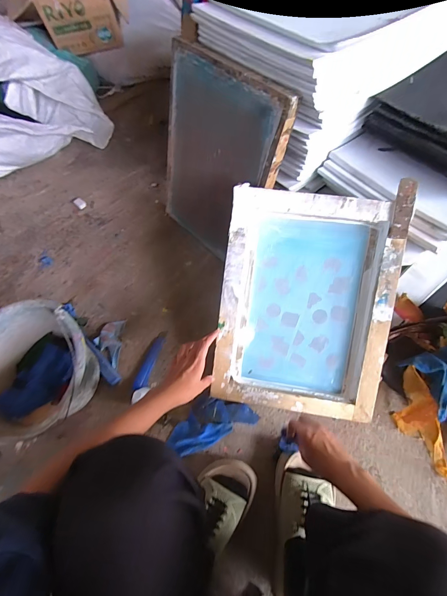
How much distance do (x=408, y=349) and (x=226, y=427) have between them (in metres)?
0.41

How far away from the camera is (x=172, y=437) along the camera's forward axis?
0.61 metres

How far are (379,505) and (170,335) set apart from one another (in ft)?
1.61

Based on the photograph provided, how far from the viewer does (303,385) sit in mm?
629

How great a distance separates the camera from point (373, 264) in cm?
58.8

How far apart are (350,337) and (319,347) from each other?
65mm

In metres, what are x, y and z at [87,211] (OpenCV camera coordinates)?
(-0.418, -0.267, 0.933)

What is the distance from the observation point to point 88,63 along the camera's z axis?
121.1 cm

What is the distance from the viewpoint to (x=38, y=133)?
0.96 m

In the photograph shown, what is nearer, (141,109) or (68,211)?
(68,211)

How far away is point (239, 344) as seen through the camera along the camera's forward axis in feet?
2.10

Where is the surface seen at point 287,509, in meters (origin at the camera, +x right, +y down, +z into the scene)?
(0.109, 0.359, 0.517)

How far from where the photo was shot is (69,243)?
86.4 centimetres

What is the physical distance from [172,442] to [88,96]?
114.2cm

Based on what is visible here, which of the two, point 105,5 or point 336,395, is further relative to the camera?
point 105,5

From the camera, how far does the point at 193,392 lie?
1.617 feet

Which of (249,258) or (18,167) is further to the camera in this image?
(18,167)

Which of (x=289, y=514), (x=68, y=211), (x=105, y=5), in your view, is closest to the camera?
(x=289, y=514)

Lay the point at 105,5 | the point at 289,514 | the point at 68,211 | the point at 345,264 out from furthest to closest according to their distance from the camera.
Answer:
the point at 105,5 → the point at 68,211 → the point at 345,264 → the point at 289,514

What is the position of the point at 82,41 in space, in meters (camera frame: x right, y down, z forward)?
(-0.530, -0.962, 1.142)

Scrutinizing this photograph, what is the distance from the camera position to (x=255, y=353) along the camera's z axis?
0.63m

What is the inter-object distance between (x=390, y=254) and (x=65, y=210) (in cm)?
89.8

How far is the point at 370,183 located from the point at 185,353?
50.1 cm
